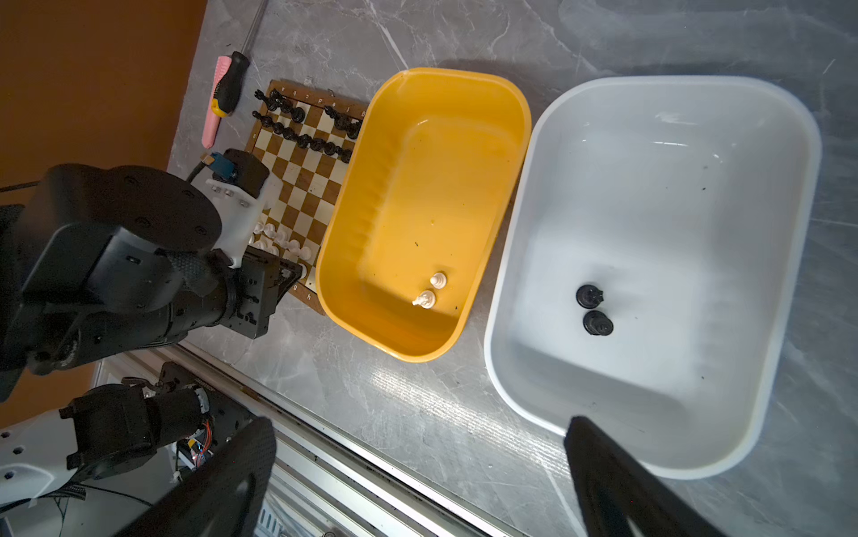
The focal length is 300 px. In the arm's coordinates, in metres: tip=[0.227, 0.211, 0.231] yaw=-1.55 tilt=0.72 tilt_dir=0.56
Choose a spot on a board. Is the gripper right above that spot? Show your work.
Board: pixel (311, 172)
Going straight down, the gripper lands at: (498, 352)
Error right in the image: about -0.236 m
Error up in the image: about 0.195 m
Image right, in the arm's axes = (cos(yaw), sin(yaw)) = (cos(-1.55), sin(-1.55)) = (0.021, -1.000)
Image up, in the arm's axes = (-sin(yaw), cos(yaw)) = (1.000, 0.021)
Move = error right * image right + error up * image up = -0.236 * (0.021, -1.000) + 0.195 * (1.000, 0.021) = (0.190, 0.240) m
Goal = tip + move = (0.227, 0.211) + (0.190, 0.240) = (0.417, 0.451) m
Length of the move = sqrt(0.190^2 + 0.240^2) = 0.306 m
Lined up (within 0.02 m)? 0.306 >= 0.02, so no
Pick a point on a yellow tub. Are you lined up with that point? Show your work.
Yellow tub: pixel (445, 133)
Going straight down, the gripper lands at: (498, 352)
Error right in the image: about -0.057 m
Error up in the image: about 0.213 m
Image right, in the arm's axes = (cos(yaw), sin(yaw)) = (cos(-1.55), sin(-1.55)) = (0.021, -1.000)
Image up, in the arm's axes = (-sin(yaw), cos(yaw)) = (1.000, 0.021)
Move = error right * image right + error up * image up = -0.057 * (0.021, -1.000) + 0.213 * (1.000, 0.021) = (0.212, 0.061) m
Goal = tip + move = (0.227, 0.211) + (0.212, 0.061) = (0.439, 0.272) m
Length of the move = sqrt(0.212^2 + 0.061^2) = 0.221 m
Lined up (within 0.02 m)? 0.221 >= 0.02, so no
